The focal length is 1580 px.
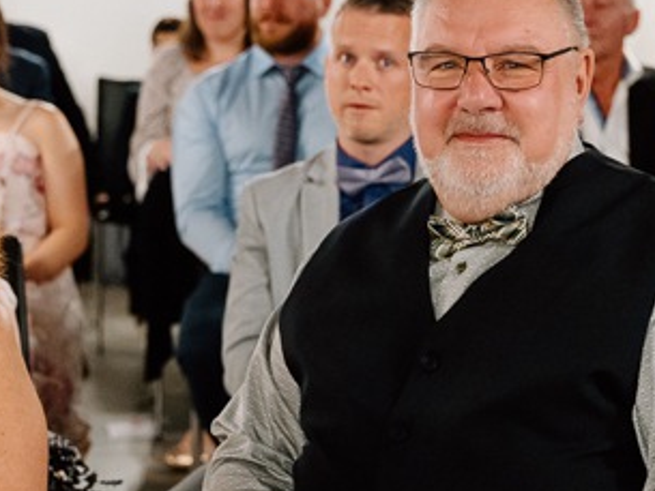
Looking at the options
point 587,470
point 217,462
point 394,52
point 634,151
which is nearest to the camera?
point 587,470

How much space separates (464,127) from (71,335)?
2.56 metres

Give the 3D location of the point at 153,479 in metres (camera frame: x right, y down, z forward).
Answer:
(-0.49, 0.66, 4.43)

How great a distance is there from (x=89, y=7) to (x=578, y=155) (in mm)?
7099

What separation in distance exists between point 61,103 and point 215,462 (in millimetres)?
4226

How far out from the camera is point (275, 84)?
4.31 m

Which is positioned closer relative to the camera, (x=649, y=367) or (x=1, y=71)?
(x=649, y=367)

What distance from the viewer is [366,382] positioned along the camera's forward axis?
6.10 feet

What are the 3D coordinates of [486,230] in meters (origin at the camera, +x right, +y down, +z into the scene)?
(0.19, -0.02, 1.90)

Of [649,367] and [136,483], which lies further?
[136,483]

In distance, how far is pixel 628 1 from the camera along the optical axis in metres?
4.49

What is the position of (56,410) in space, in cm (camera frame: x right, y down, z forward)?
(-74, 45, 429)

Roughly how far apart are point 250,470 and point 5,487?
362mm

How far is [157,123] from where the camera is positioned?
17.7 feet

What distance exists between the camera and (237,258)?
3.21 meters

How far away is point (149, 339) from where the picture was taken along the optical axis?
483 centimetres

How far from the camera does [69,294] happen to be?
4350 mm

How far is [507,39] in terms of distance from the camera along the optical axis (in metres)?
1.95

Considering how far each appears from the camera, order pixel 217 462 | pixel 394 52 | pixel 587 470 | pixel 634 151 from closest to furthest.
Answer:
pixel 587 470 < pixel 217 462 < pixel 394 52 < pixel 634 151

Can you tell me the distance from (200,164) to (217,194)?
0.31 feet

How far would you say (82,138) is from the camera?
20.5 feet

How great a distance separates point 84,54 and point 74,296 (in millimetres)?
4635

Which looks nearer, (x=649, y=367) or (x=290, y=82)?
(x=649, y=367)
